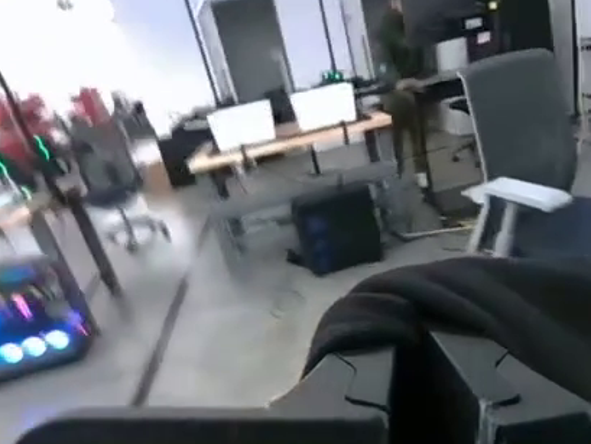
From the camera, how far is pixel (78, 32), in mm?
Pixel (78, 32) sits about 3890 millimetres away.
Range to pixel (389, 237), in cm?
The depth is 348.5 centimetres.
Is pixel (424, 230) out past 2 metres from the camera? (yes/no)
yes
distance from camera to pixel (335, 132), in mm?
I'd say 3094 millimetres.
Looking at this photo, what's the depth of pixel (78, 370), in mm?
Approximately 2843 millimetres.
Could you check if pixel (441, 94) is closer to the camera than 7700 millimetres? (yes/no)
yes
